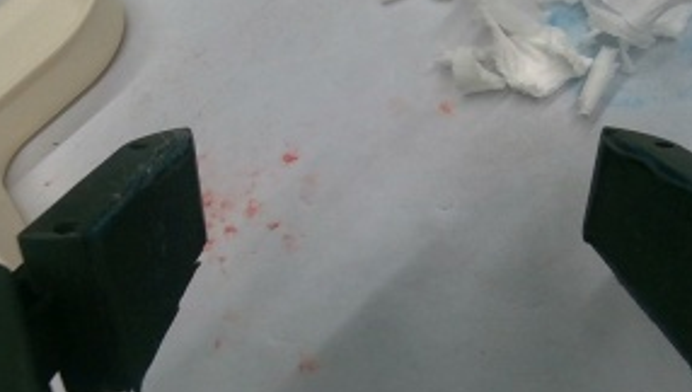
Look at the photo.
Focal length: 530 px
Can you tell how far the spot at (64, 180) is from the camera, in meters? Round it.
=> 0.18
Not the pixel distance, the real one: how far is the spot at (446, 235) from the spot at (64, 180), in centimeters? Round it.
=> 13
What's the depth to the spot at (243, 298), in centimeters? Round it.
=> 13
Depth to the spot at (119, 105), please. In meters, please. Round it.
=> 0.19
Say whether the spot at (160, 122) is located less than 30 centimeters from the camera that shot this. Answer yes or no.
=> yes
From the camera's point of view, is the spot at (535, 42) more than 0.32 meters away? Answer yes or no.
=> no
